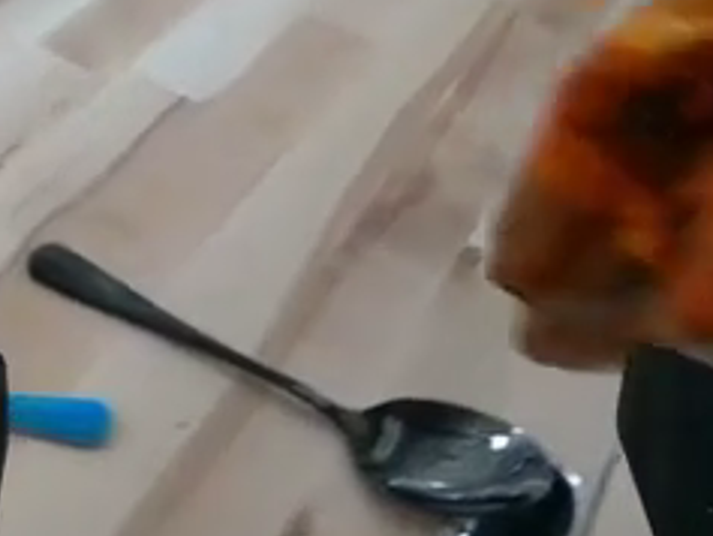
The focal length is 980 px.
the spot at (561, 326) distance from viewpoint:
163 mm
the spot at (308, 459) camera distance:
341 mm
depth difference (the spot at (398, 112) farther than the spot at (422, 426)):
120 mm
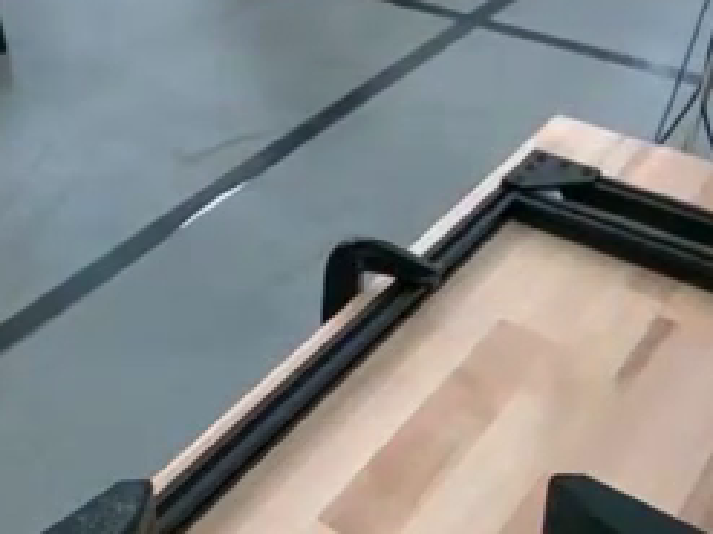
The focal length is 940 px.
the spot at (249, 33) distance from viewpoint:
3223 mm
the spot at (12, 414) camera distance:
1756 mm
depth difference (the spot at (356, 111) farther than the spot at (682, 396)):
2163 mm
